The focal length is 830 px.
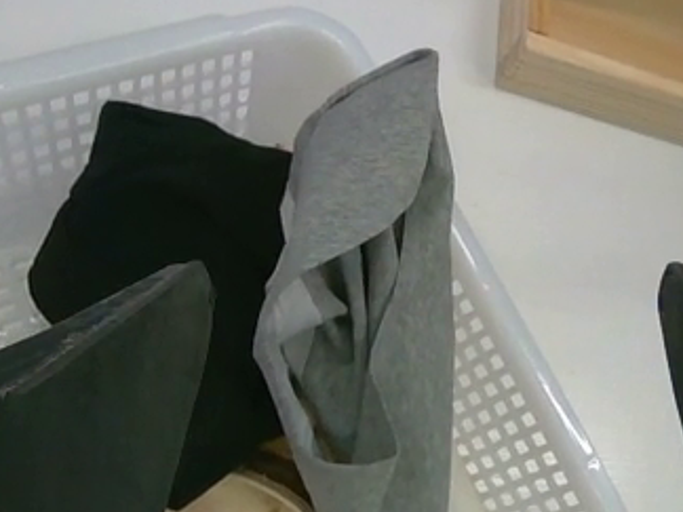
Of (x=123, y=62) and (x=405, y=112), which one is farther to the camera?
(x=123, y=62)

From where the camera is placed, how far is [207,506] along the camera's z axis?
1.316ft

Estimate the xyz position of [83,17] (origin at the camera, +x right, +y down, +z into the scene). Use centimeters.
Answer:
(-15.1, -14.1, 50.3)

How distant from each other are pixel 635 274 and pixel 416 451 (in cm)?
25.2

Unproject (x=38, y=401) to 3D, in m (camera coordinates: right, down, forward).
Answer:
(-0.033, 0.016, 0.099)

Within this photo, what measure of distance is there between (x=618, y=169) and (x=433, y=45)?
16.1 centimetres

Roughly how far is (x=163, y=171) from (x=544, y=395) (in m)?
0.200

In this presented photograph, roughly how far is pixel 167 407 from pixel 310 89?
323mm

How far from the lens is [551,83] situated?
556mm

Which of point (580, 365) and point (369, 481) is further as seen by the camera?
point (580, 365)

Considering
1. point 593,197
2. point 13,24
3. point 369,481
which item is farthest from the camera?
point 593,197

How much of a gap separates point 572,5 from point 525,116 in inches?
4.62

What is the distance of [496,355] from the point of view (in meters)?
0.395

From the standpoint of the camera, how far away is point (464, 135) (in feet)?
1.798

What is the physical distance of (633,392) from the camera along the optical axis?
0.514 meters

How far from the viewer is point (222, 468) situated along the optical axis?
1.135ft

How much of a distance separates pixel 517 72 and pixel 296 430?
322mm

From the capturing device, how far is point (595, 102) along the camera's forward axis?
0.569m

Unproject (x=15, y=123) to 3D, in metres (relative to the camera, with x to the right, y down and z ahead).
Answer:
(-0.141, -0.059, 0.383)

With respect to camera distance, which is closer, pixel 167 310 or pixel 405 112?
pixel 167 310

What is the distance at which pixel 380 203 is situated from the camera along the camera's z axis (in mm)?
341

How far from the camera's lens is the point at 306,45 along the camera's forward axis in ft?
1.388

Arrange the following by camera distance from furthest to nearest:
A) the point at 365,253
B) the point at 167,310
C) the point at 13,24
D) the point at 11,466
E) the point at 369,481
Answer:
1. the point at 13,24
2. the point at 365,253
3. the point at 369,481
4. the point at 167,310
5. the point at 11,466
